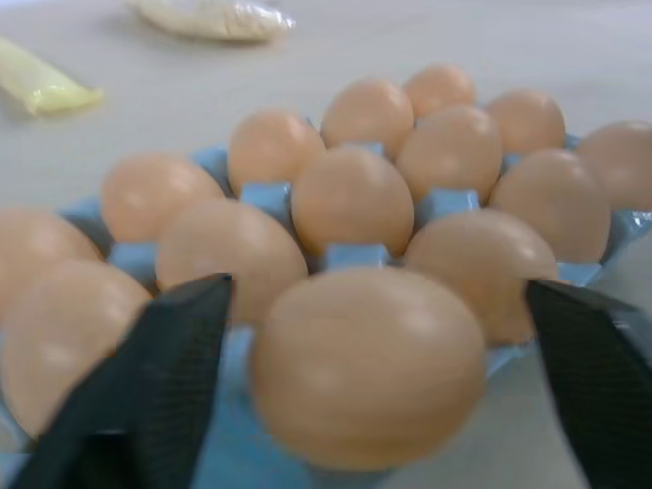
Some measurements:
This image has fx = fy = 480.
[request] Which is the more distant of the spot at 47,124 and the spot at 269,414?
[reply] the spot at 47,124
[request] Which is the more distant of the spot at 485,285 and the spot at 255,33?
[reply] the spot at 255,33
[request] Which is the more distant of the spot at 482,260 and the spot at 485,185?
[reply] the spot at 485,185
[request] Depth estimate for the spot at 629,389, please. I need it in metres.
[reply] 0.06 m
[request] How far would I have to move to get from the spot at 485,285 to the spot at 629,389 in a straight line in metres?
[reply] 0.05 m
